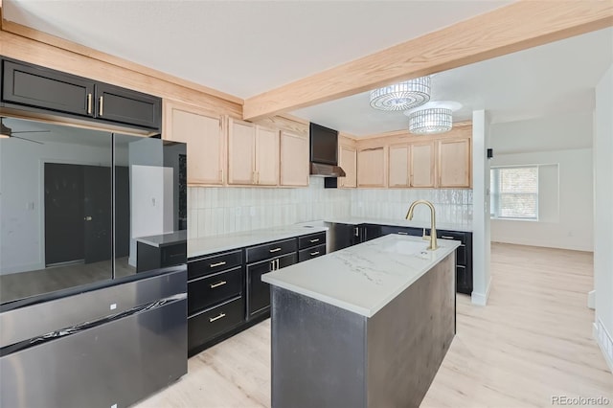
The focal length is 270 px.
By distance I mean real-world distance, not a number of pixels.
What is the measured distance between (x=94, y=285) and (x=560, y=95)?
169 inches

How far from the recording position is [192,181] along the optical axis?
2541 millimetres

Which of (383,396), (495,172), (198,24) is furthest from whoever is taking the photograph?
(495,172)

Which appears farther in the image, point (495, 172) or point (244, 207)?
point (495, 172)

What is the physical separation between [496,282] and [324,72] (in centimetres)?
424

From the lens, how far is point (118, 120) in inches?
80.4

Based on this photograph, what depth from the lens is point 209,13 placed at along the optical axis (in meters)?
1.51

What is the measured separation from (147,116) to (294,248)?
1.97 m

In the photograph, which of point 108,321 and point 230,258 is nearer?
point 108,321

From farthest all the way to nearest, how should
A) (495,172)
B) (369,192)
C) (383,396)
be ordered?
(495,172) > (369,192) > (383,396)

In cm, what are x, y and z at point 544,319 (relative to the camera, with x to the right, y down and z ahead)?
(261, 127, 301)

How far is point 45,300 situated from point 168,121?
5.00ft

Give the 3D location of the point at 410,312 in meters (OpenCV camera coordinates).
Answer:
(0.62, 0.65, 1.64)

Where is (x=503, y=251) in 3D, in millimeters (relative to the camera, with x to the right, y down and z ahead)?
(4710, 1134, 6566)

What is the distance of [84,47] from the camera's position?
6.05 feet

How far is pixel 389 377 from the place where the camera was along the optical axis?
1.40m

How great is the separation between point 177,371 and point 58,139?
1699 millimetres

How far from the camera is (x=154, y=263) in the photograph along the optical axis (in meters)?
1.88

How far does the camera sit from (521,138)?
6.11 metres

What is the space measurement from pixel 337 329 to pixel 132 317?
1.35m

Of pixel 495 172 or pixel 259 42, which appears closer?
pixel 259 42

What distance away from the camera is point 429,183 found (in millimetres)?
4211

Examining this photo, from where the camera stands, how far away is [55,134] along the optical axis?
1.51 metres
